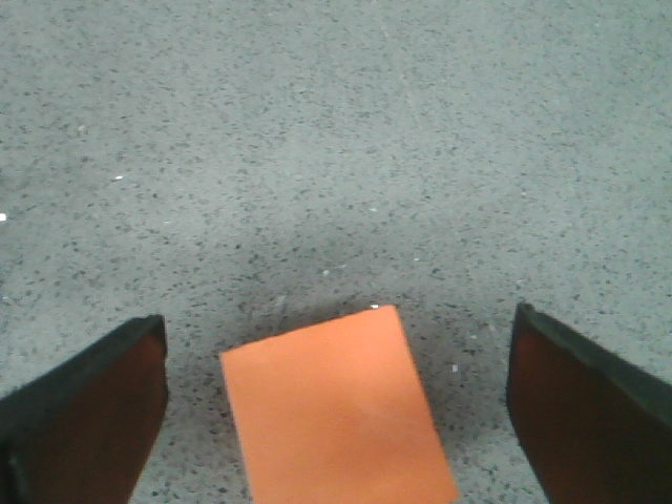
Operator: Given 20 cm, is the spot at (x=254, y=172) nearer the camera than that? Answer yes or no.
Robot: No
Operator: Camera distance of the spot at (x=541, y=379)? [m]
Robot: About 0.094 m.
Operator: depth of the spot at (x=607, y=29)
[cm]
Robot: The camera is 34.3 cm from the spot at (x=607, y=29).
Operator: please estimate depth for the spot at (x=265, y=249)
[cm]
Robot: 24.1 cm, roughly.
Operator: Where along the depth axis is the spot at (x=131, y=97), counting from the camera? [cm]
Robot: Roughly 26.2 cm from the viewpoint.
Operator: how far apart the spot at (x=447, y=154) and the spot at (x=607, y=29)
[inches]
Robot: The distance is about 6.4 in.
